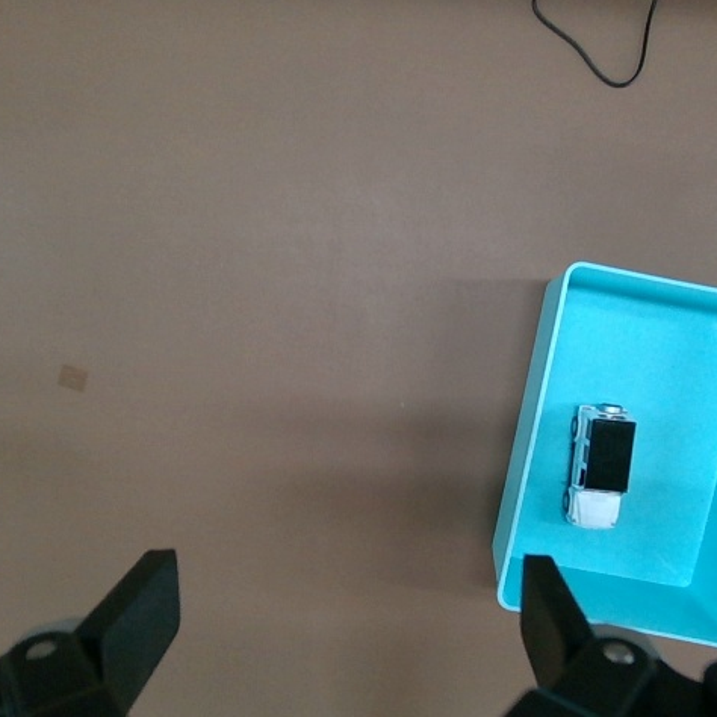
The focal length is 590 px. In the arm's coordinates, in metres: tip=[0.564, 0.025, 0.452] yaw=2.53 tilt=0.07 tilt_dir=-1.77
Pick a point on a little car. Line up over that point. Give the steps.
Little car: at (604, 428)
Spot straight below the gripper: (391, 391)
Error right in the picture: about 0.201 m
Error up in the picture: about -0.031 m
Picture right, in the arm's axes = (cos(yaw), sin(yaw)) = (cos(2.53), sin(2.53)) = (-0.819, 0.574)
Picture up, in the arm's axes = (-sin(yaw), cos(yaw)) = (-0.574, -0.819)
Move = error right * picture right + error up * picture up = 0.201 * (-0.819, 0.574) + (-0.031) * (-0.574, -0.819) = (-0.147, 0.141) m
New position = tip + move = (0.564, 0.025) + (-0.147, 0.141) = (0.417, 0.166) m
Length of the move = sqrt((-0.147)^2 + 0.141^2) = 0.204 m
Lined up before the move (within 0.02 m)? 0.204 >= 0.02, so no
